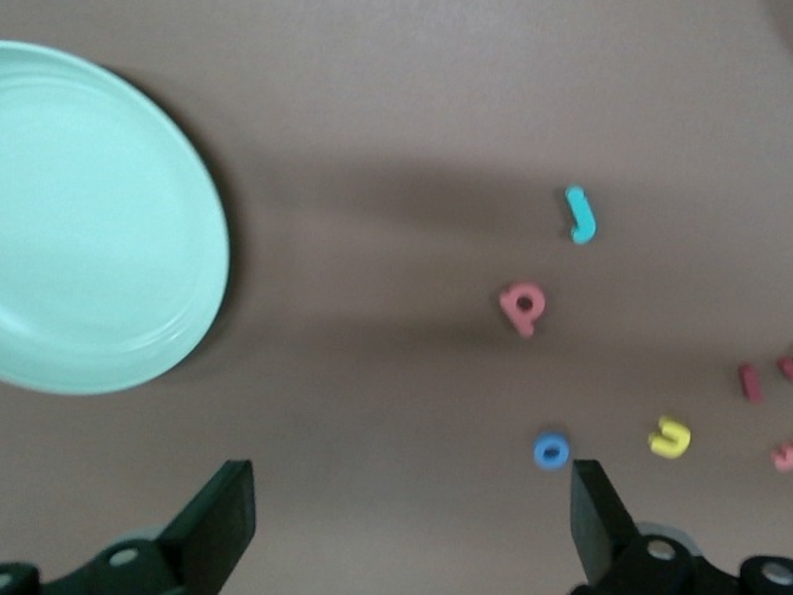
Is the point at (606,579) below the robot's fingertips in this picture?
Yes.

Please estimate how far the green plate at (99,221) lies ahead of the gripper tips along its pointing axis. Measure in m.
Close to 0.151 metres.

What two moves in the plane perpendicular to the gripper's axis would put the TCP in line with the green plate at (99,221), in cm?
It's 19.2 centimetres to the left and 7.6 centimetres up in the gripper's frame.

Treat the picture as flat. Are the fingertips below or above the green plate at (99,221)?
In the picture, the fingertips are below the green plate at (99,221).

